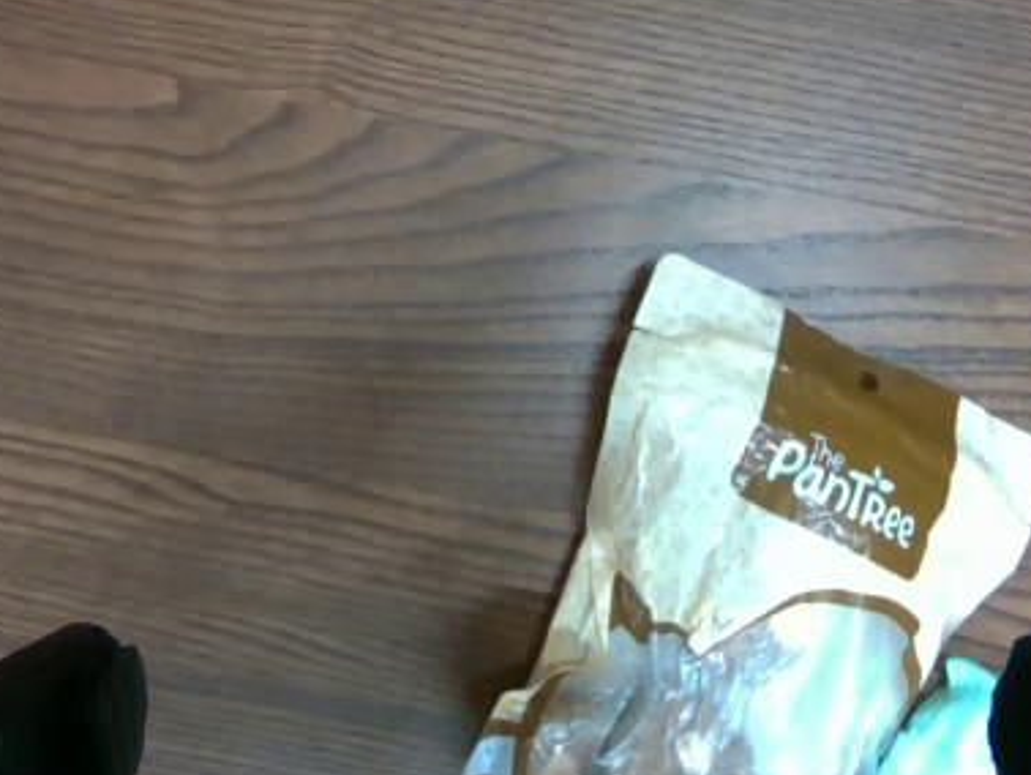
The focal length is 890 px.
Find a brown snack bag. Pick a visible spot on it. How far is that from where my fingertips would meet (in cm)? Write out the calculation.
Where the fingertips would meet: pixel (543, 679), depth: about 9.5 cm
Brown snack bag: pixel (816, 495), depth: about 25.9 cm
Forward = object depth - fingertip depth = 25.9 - 9.5 = 16.4 cm
Right of the fingertips: about 7.9 cm
Down from the fingertips: about 0.4 cm
Straight-line distance = sqrt(forward^2 + right^2 + down^2) = sqrt(16.4^2 + 7.9^2 + 0.4^2) = 18.2 cm
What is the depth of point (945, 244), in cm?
29.7
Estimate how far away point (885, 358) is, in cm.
29.7
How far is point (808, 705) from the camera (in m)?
0.267
